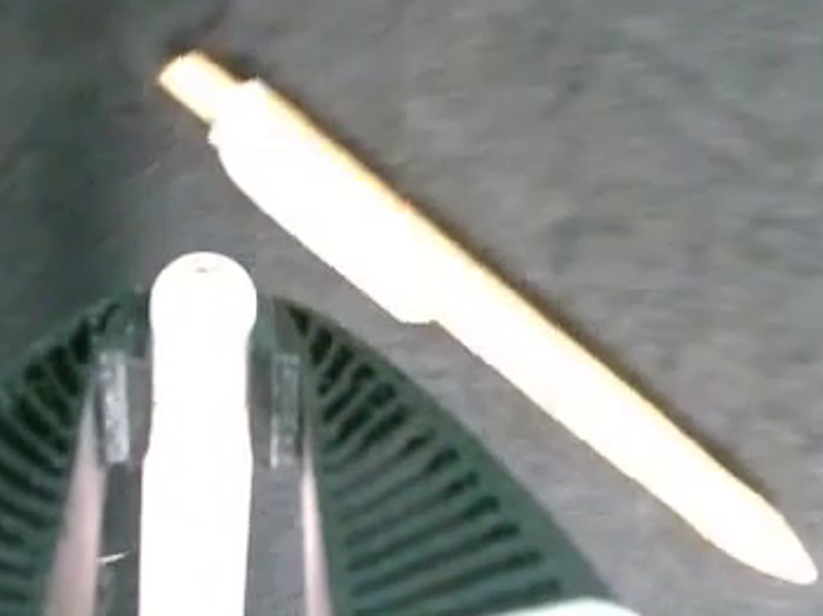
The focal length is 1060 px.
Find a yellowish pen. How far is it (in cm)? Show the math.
Location: (469, 295)
Edge pixels: (165, 64), (789, 582)
Span in pixels = sqrt((789 - 165)^2 + (582 - 64)^2) = 811 px
Actual span: about 15.0 cm
Depth = focal length * actual span / span in pixels = 1060 * 15.0 / 811 = 19.6 cm
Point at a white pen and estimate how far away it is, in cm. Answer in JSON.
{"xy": [203, 506], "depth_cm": 13.3}
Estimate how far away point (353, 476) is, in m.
0.103
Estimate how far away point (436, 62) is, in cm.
18.0
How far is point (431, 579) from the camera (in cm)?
8.9
